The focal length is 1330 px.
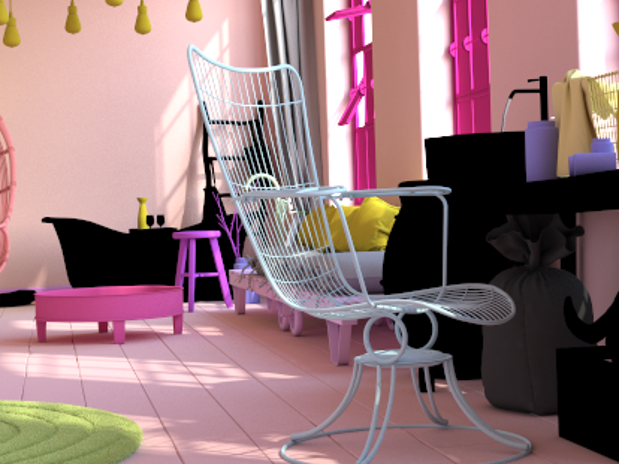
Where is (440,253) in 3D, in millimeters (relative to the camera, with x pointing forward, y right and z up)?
(5411, 535, -88)

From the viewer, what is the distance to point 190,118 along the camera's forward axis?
12157mm

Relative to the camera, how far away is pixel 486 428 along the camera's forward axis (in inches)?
154

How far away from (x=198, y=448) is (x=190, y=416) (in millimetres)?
649

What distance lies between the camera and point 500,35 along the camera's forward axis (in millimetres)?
6177

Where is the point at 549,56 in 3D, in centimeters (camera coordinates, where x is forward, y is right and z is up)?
(558, 102, 74)

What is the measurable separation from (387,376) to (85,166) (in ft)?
22.2

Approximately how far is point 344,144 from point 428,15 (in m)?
2.66

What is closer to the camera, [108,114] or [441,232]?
[441,232]

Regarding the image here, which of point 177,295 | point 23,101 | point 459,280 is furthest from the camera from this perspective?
point 23,101

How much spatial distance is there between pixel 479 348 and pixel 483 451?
61.3 inches

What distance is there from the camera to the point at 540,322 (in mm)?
4569

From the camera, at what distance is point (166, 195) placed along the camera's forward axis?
39.8 ft

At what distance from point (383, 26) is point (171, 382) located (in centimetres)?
334

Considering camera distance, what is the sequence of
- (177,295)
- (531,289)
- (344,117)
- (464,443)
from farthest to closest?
1. (344,117)
2. (177,295)
3. (531,289)
4. (464,443)

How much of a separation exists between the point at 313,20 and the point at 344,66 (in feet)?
1.90

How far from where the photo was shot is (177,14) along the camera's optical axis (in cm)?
1212

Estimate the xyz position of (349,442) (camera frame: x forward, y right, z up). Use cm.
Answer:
(418, 12, -66)

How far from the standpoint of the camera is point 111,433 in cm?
417

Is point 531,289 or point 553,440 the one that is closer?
point 553,440

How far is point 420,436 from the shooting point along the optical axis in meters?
4.23

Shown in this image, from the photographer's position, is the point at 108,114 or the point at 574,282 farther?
the point at 108,114

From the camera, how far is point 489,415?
182 inches
